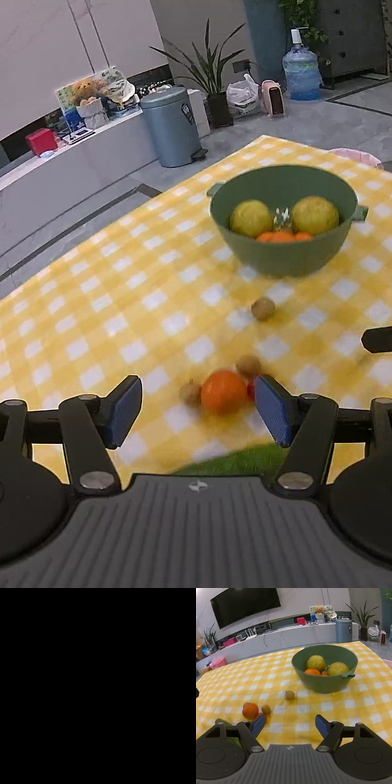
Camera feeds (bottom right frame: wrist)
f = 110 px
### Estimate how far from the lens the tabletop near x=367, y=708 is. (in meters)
Close to 0.237 meters.

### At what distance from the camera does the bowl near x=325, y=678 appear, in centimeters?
The depth is 24.6 centimeters.

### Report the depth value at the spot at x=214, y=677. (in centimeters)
The spot at x=214, y=677 sits about 56.8 centimeters away.

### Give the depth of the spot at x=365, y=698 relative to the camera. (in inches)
It's roughly 10.3 inches from the lens.

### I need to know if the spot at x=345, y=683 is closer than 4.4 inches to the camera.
no

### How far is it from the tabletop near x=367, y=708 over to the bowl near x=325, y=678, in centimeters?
The distance is about 13.7 centimeters.

